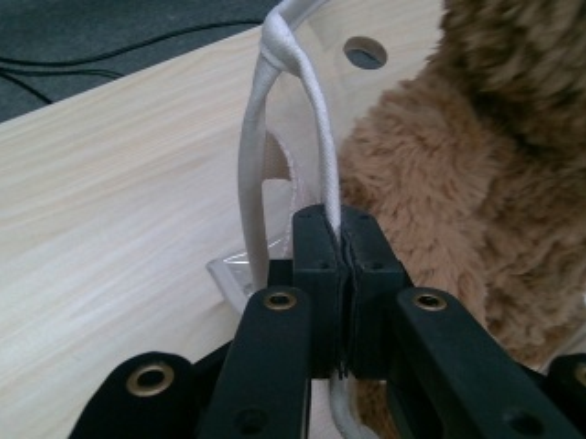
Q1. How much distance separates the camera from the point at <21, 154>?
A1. 317 mm

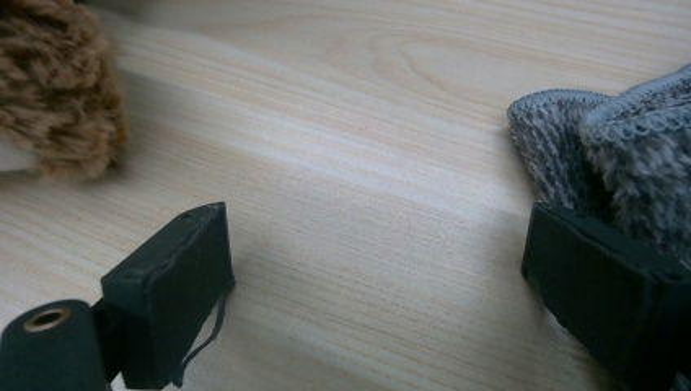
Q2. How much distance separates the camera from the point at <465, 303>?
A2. 97 mm

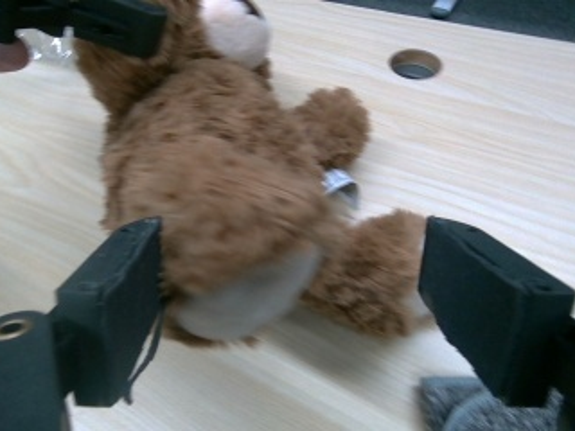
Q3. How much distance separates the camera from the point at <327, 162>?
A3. 292 mm

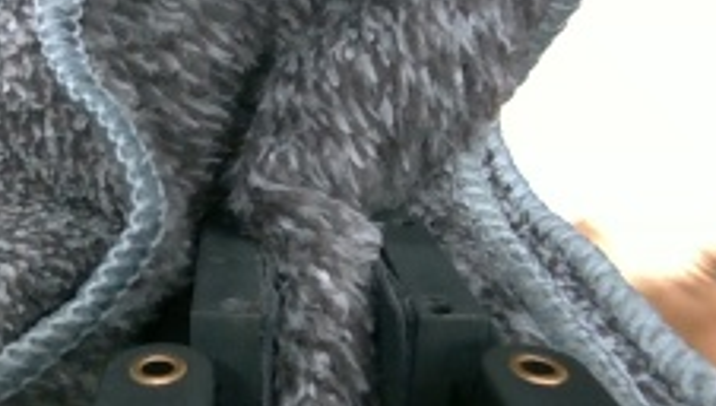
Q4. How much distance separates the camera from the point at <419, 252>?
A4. 89 mm

